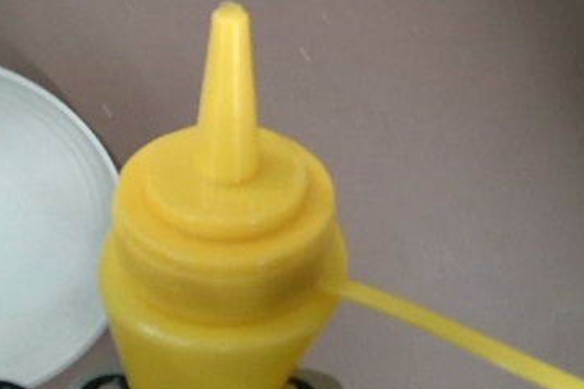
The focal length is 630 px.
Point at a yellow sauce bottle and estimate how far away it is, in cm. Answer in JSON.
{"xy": [223, 253], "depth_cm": 9.5}
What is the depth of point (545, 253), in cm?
43.7
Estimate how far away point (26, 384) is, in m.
0.36
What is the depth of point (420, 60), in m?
0.38
